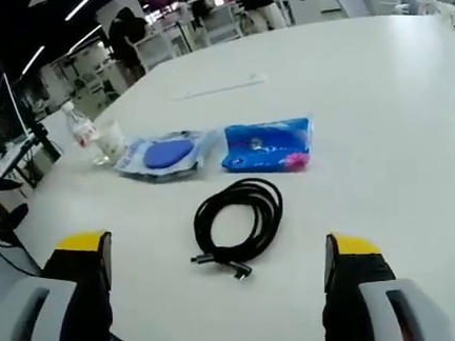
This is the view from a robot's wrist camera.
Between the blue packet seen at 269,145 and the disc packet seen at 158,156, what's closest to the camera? blue packet
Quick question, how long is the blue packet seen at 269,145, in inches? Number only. 5.0
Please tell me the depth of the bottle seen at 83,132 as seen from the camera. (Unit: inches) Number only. 18.2
